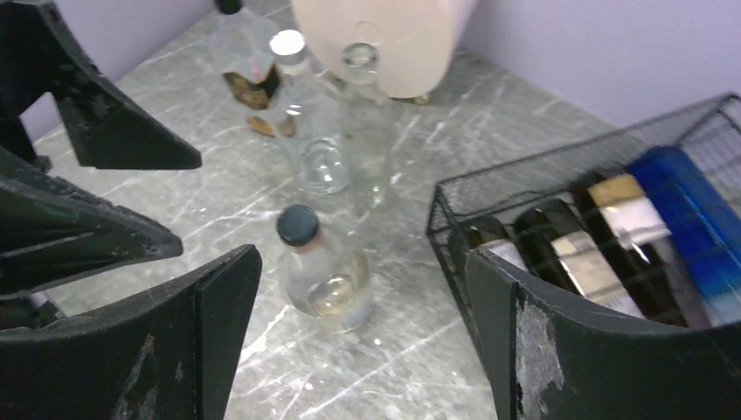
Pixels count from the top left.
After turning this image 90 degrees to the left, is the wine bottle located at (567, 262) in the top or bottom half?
Top.

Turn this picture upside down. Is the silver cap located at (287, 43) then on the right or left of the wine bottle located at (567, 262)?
Right.

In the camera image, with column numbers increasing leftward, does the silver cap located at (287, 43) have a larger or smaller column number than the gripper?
Larger.

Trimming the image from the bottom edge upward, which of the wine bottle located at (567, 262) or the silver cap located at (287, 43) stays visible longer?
The silver cap.

